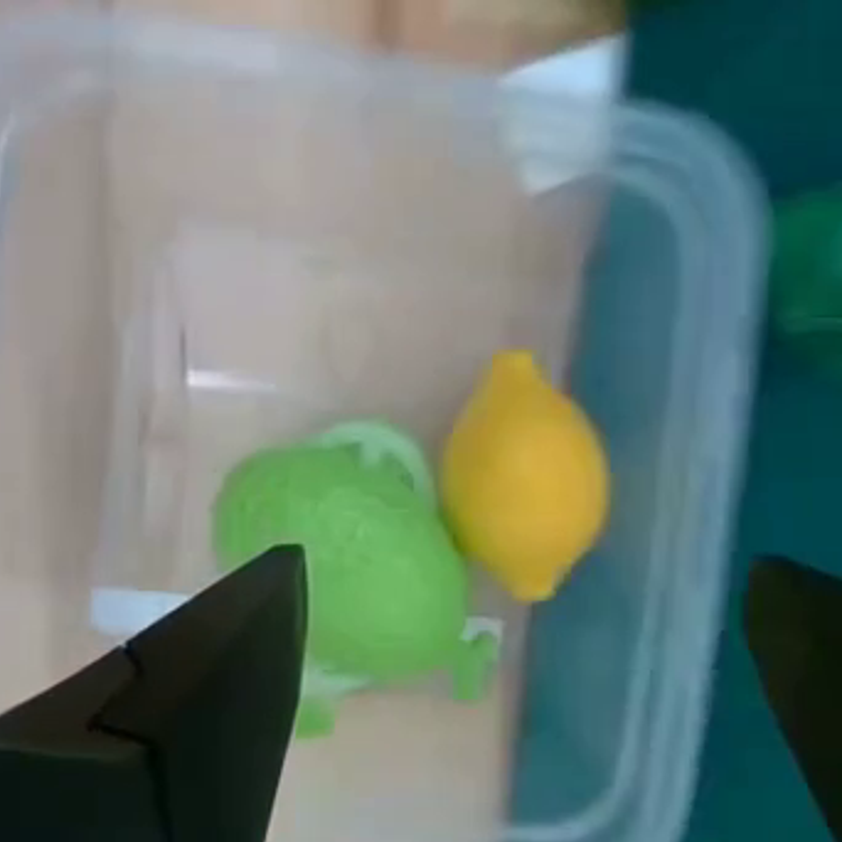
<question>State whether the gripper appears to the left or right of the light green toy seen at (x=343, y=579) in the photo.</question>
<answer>Right</answer>
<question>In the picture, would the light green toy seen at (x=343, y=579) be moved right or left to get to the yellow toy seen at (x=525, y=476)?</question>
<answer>Right</answer>
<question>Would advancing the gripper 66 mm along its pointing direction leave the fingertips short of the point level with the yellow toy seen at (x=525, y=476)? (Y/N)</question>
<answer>Y</answer>
